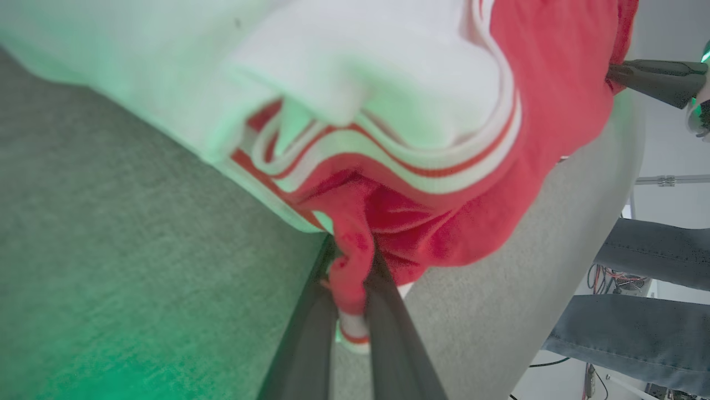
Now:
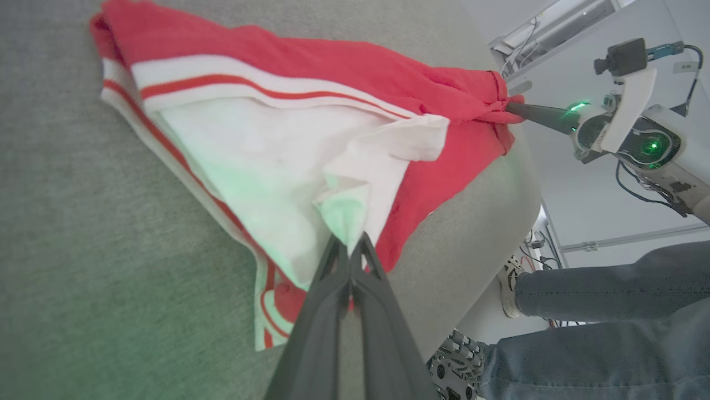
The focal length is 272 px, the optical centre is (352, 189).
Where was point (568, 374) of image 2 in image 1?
[615, 343]
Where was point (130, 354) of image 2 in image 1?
out of view
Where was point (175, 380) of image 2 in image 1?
out of view
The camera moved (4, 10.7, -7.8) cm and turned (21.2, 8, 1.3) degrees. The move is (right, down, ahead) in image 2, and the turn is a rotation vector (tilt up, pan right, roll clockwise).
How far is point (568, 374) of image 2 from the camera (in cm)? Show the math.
Match in image 1: (615, 343)
Lens distortion: too large to triangulate
Depth ≈ 51.3 cm
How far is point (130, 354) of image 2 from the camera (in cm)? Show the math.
Match in image 1: out of view, so can't triangulate
Depth ≈ 9.5 cm
